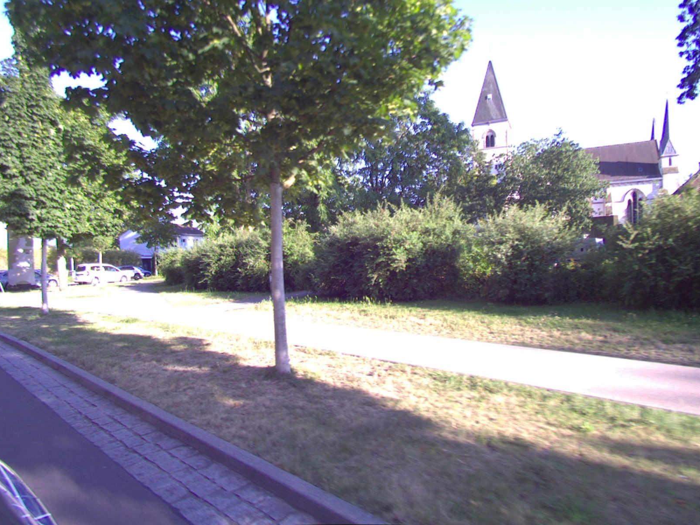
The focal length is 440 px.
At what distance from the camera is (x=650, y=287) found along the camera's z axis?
24.3 feet

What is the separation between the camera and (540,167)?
40.1m

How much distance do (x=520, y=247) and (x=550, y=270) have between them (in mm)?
982

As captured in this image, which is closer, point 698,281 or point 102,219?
point 698,281

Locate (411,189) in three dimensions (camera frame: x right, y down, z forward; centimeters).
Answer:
(621, -720, 4414)

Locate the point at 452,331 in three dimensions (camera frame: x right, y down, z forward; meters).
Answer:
(1.91, 1.24, 8.09)

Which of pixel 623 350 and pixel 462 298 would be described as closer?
pixel 623 350

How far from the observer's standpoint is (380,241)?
11334mm

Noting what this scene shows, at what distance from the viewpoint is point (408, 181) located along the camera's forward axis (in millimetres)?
44837

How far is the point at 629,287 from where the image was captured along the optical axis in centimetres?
782

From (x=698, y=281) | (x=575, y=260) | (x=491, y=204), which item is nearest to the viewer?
(x=698, y=281)

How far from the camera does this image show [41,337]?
941 cm

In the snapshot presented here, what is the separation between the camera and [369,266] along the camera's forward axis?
445 inches

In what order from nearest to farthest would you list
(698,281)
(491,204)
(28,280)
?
(698,281) < (28,280) < (491,204)

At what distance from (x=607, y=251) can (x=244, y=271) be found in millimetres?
12847

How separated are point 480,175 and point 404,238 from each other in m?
43.8

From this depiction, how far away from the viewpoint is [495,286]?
11.3 m

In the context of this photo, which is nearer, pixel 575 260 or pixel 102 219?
pixel 575 260

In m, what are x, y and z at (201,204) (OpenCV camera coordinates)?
(-1.88, -0.72, 5.56)

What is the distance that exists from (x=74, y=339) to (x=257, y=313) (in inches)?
178

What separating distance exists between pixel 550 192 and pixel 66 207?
125 feet

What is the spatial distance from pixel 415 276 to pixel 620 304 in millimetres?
4400

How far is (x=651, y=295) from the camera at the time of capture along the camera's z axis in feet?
28.1
